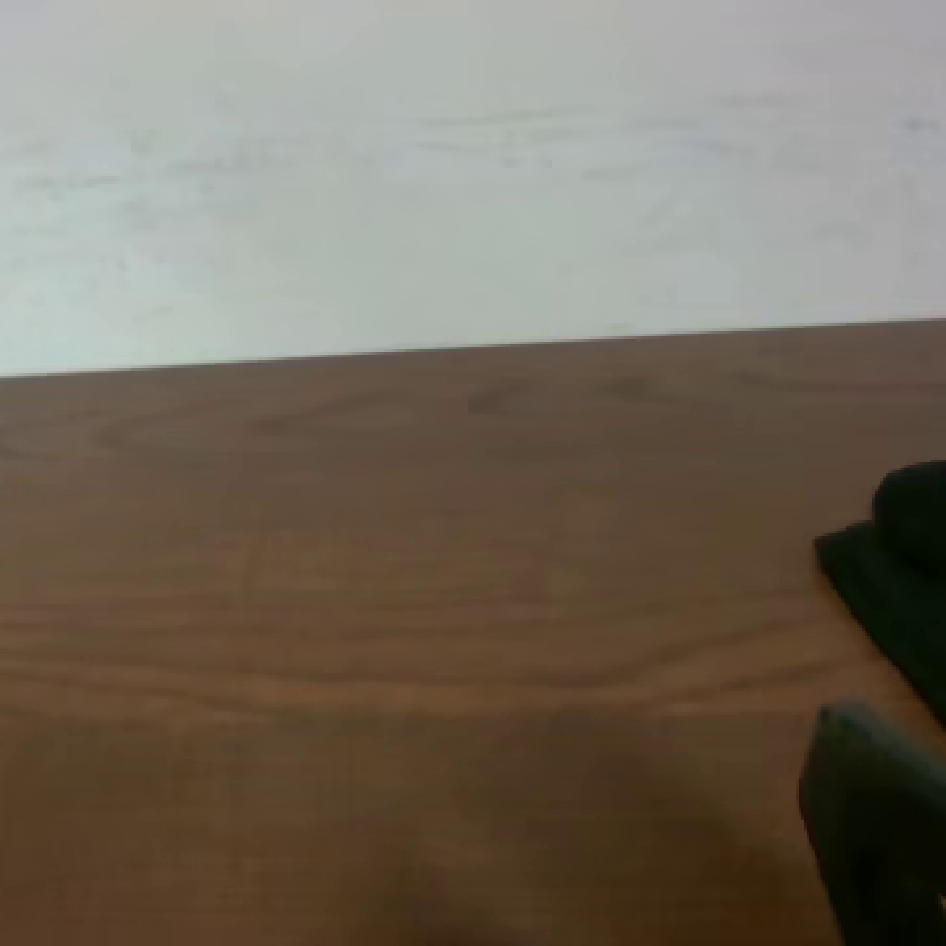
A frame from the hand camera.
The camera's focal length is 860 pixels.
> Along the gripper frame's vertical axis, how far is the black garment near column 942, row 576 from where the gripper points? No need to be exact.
Down by 108 millimetres.
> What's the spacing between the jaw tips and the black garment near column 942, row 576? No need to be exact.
331 millimetres.
